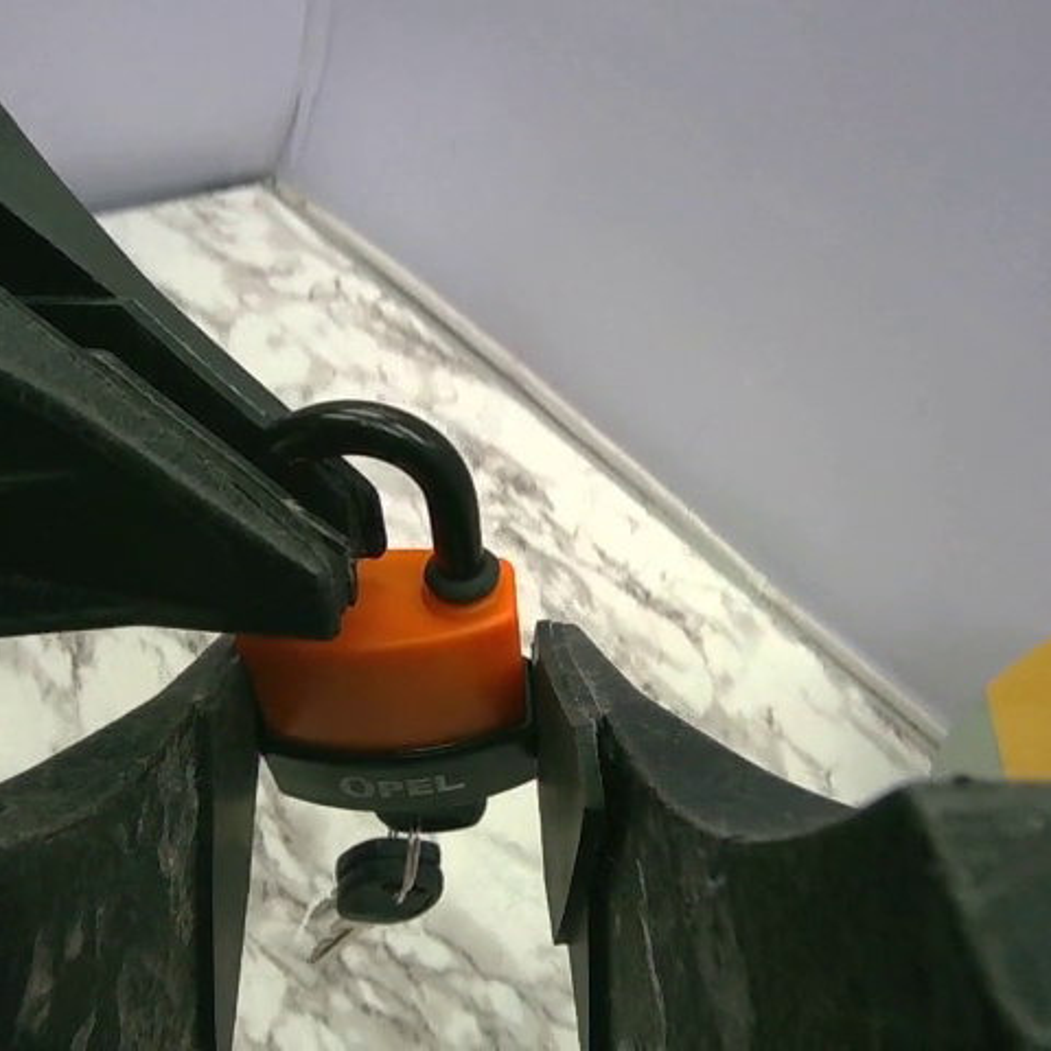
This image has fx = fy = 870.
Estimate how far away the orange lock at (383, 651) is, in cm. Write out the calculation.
Actual size ≈ 4.1 cm
Endpoints: (248, 668), (518, 636)
Apparent size = √((518 - 248)² + (668 - 636)²) = 272 px
Depth = focal length · actual size / apparent size = 870 · 4.1 / 272 = 13.1 cm
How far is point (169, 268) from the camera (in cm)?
69.5
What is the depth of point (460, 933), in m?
0.423
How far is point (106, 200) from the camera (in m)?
0.740
